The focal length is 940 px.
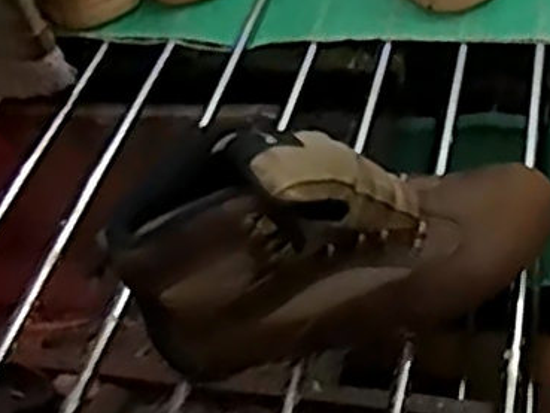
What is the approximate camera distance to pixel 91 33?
936mm

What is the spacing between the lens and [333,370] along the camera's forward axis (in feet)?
2.916

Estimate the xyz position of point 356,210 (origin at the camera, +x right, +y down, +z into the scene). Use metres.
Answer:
(0.049, 0.003, 0.557)

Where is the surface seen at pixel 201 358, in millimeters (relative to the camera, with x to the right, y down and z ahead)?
(-42, 93, 598)

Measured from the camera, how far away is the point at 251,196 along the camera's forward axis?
52.8 centimetres

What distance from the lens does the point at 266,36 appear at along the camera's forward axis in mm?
900

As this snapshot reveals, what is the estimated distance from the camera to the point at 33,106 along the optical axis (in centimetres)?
91.9

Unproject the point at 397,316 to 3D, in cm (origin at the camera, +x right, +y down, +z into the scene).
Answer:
(8.1, 7.3, 61.8)

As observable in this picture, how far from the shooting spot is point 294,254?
559mm

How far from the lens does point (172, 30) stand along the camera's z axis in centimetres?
94.3

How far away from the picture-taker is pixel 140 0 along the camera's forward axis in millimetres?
949

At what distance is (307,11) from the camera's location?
3.031 ft

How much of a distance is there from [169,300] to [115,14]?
17.75 inches
